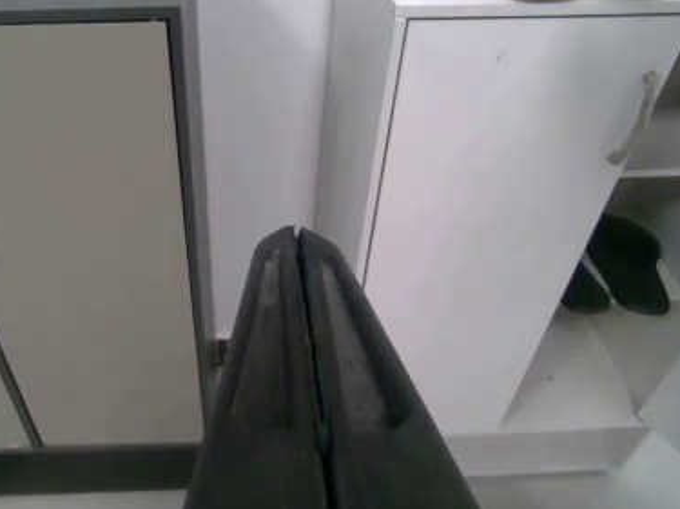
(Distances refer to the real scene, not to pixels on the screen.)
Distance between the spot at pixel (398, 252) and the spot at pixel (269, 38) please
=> Best guess: 13.1 inches.
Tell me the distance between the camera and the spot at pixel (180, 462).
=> 36.9 inches from the camera.
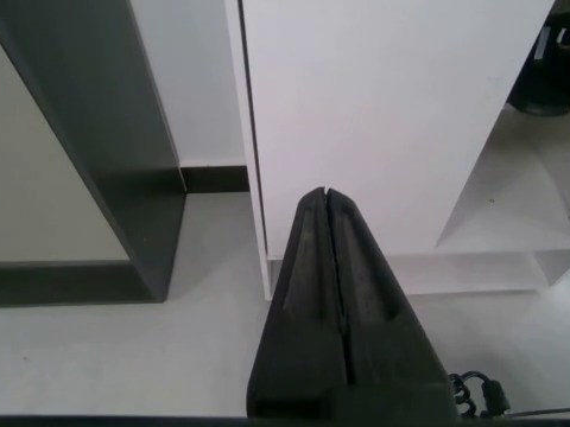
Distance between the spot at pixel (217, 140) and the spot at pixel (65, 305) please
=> Best guess: 15.5 inches.
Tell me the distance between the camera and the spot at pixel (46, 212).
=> 18.8 inches from the camera.
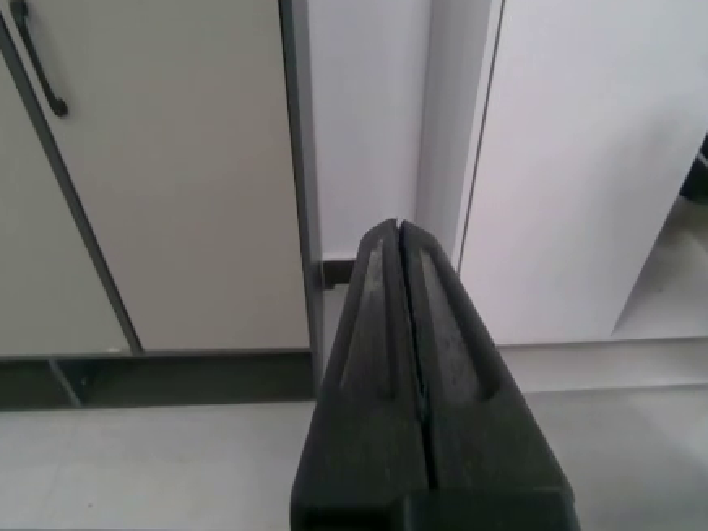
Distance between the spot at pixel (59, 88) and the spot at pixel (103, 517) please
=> Best guess: 22.4 inches.
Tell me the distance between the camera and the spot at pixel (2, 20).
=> 18.3 inches from the camera.
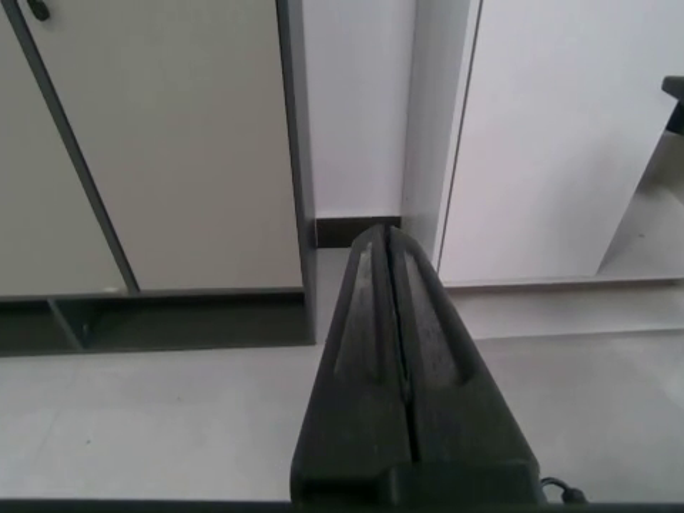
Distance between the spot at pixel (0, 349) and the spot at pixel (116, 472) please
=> Best guess: 12.6 inches.
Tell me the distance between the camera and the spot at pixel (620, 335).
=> 31.1 inches from the camera.
